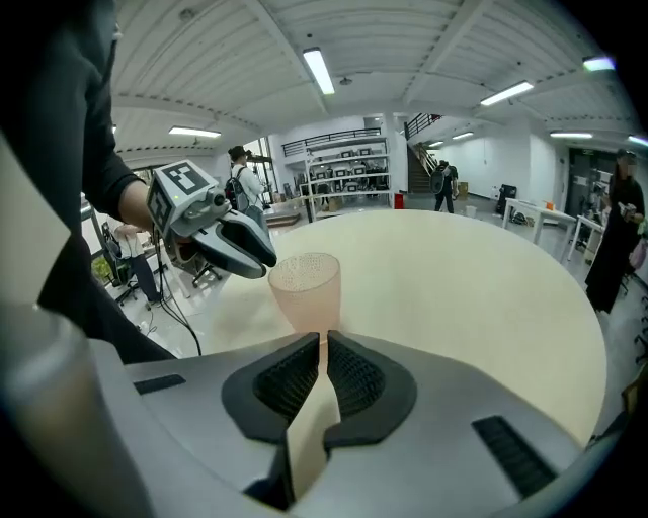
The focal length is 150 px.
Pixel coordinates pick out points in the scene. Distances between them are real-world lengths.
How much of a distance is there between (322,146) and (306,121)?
115.9 centimetres

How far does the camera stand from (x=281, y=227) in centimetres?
404.2

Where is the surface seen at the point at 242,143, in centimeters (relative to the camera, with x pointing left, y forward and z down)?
(239.8, 379.7, -344.4)

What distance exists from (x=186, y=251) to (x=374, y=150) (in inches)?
166.76

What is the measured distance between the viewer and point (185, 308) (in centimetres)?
159.9

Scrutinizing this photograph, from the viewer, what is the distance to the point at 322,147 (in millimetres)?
3268

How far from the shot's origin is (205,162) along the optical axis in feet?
11.892

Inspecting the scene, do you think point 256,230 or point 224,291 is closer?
point 256,230

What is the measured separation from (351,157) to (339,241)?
11.669ft

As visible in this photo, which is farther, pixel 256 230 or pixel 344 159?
pixel 344 159

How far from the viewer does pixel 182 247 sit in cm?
17.3

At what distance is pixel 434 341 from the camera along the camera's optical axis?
0.158 m

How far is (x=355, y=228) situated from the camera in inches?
23.83

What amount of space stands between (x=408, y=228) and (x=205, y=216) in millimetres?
614

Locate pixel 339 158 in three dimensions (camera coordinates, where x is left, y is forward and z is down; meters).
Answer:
(-0.461, 3.286, -2.305)

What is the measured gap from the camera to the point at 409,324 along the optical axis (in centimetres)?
19.2

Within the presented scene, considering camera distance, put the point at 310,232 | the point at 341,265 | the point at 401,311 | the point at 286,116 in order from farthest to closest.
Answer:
the point at 286,116
the point at 310,232
the point at 341,265
the point at 401,311
